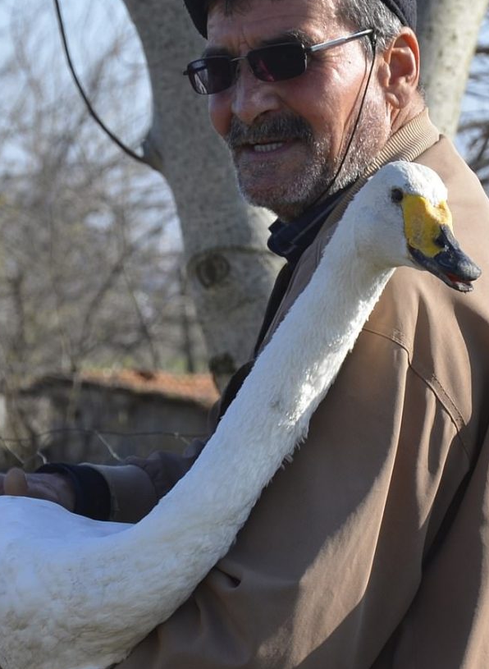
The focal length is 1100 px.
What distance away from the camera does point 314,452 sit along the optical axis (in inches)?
81.2

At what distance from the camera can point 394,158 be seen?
238 cm

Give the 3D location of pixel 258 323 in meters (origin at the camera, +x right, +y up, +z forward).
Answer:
(0.04, 0.04, 3.65)

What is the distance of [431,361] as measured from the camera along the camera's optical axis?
6.66 feet

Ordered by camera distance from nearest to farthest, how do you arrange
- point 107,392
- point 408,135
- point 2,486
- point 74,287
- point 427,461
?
point 427,461 < point 408,135 < point 2,486 < point 107,392 < point 74,287

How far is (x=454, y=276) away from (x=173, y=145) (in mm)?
2012

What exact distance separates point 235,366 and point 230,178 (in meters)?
0.63

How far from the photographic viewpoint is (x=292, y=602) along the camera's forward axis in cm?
190

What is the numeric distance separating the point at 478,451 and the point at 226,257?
1736mm

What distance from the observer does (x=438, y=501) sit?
205 cm

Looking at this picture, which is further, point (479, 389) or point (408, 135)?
point (408, 135)

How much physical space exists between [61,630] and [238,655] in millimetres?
407

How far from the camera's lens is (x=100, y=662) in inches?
83.2

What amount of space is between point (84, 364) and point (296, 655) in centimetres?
914

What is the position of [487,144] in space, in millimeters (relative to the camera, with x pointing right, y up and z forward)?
(1184, 923, 5341)

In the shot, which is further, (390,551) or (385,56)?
(385,56)

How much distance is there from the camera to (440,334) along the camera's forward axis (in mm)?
2054

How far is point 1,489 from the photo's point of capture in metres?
2.89

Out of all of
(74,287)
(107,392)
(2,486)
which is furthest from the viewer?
(74,287)

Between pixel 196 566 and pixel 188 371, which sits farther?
pixel 188 371

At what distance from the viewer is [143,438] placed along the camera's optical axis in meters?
10.7

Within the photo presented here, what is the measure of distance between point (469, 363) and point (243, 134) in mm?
905

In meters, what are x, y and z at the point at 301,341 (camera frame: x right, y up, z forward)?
(0.11, -0.01, 2.14)
